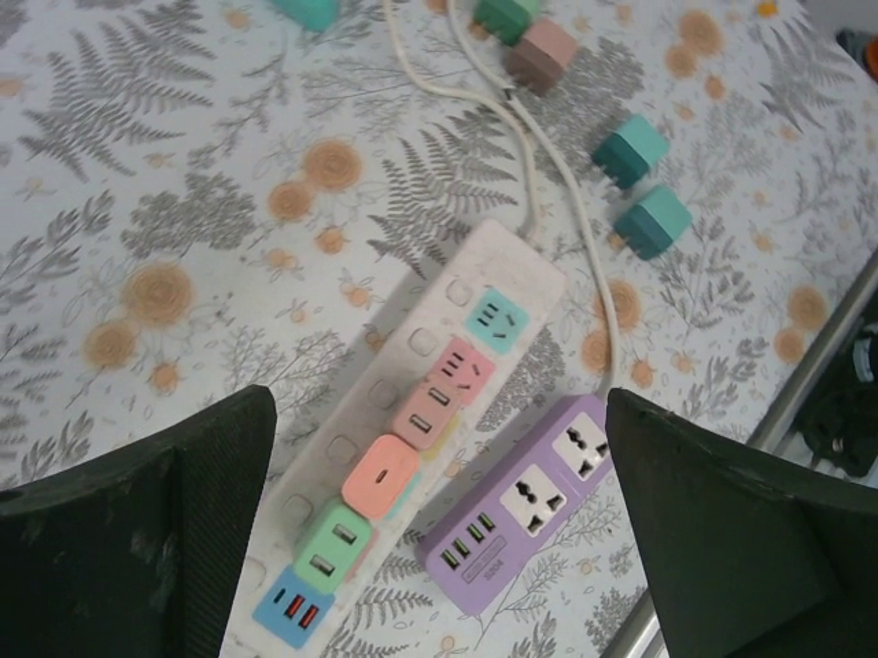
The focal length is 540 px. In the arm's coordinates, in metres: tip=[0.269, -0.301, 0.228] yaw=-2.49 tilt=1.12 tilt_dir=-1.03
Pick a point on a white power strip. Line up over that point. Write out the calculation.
White power strip: pixel (501, 254)
Going straight down, the gripper lands at: (375, 431)
Gap right in the image ~ 0.082 m
Gap up in the image ~ 0.121 m
Image right, in the arm's axes = (cos(yaw), sin(yaw)) = (cos(-2.49), sin(-2.49)) = (-0.795, -0.606)
Image up, in the arm's axes = (-sin(yaw), cos(yaw)) = (0.606, -0.795)
Move = gap right * image right + gap up * image up = 0.082 * (-0.795, -0.606) + 0.121 * (0.606, -0.795) = (0.008, -0.146) m
New position = tip + move = (0.269, -0.301) + (0.008, -0.146) = (0.277, -0.447) m
Length of the move = sqrt(0.008**2 + (-0.146)**2) = 0.146 m
Lined up to begin with (within 0.02 m)? 0.146 >= 0.02, so no
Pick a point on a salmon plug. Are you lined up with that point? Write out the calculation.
Salmon plug: pixel (380, 476)
Going straight down, the gripper lands at: (375, 431)
Gap right in the image ~ 0.000 m
Gap up in the image ~ -0.025 m
Image right, in the arm's axes = (cos(yaw), sin(yaw)) = (cos(-2.49), sin(-2.49)) = (-0.795, -0.606)
Image up, in the arm's axes = (-sin(yaw), cos(yaw)) = (0.606, -0.795)
Move = gap right * image right + gap up * image up = 0.000 * (-0.795, -0.606) + (-0.025) * (0.606, -0.795) = (-0.015, 0.020) m
New position = tip + move = (0.269, -0.301) + (-0.015, 0.020) = (0.254, -0.281) m
Length of the move = sqrt((-0.015)**2 + 0.020**2) = 0.025 m
Lined up (within 0.02 m)? 0.025 >= 0.02, so no
